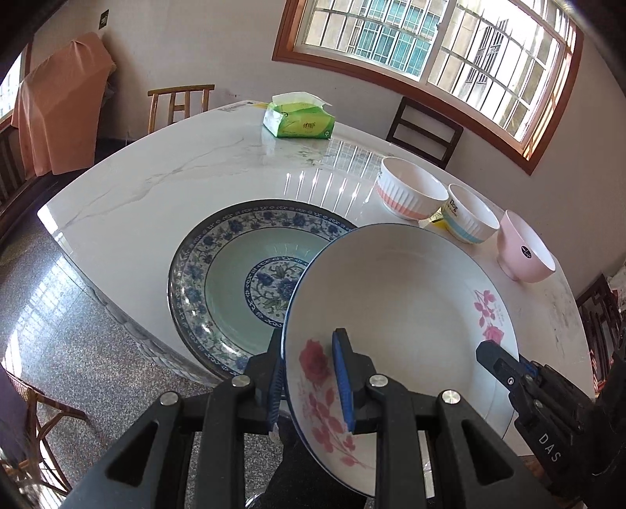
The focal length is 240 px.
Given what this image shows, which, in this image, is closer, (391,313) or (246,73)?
(391,313)

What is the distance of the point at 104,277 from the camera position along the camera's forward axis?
17.7 cm

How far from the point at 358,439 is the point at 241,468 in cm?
7.9

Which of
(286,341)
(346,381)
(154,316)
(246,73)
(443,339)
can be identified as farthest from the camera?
(246,73)

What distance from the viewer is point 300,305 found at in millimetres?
114

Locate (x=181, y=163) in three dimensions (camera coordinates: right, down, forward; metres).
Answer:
(-0.204, -0.172, 0.319)

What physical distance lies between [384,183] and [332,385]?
28.0 centimetres

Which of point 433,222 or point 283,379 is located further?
point 433,222

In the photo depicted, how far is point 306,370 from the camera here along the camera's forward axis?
10.4 cm

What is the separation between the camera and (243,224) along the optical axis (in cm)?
23.0

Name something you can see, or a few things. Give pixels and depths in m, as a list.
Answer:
- green tissue pack (299, 118): 0.419 m
- blue-patterned plate (231, 282): 0.193 m
- bench (164, 184): 0.278 m
- white rose plate (399, 298): 0.157 m

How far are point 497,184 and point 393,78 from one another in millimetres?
789

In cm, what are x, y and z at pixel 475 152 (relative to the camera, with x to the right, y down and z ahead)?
(86.0, -60.5, 90.6)

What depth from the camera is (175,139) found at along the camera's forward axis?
0.373m

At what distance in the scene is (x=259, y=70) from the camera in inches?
36.72

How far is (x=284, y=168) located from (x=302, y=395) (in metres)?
0.342

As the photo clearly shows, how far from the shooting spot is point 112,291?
171 millimetres

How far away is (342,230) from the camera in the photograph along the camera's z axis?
0.819ft
